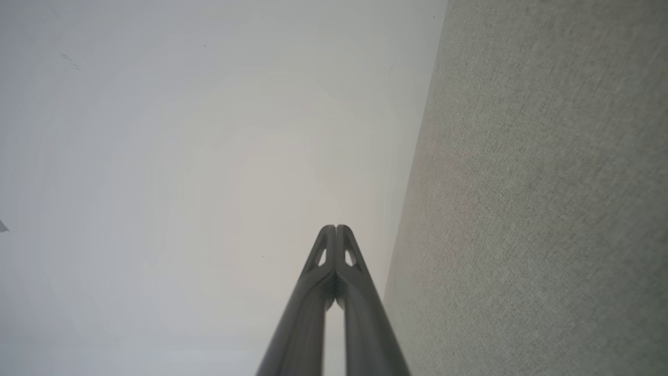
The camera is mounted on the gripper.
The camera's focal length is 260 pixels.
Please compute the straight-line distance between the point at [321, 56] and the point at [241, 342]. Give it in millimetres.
885 millimetres.

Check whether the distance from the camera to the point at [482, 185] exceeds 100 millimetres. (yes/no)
Yes.

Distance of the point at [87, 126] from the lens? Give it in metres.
0.491 metres.

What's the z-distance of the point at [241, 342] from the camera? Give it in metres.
0.841 metres.

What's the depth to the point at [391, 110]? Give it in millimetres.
524 millimetres.

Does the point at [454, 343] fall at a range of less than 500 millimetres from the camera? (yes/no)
Yes.

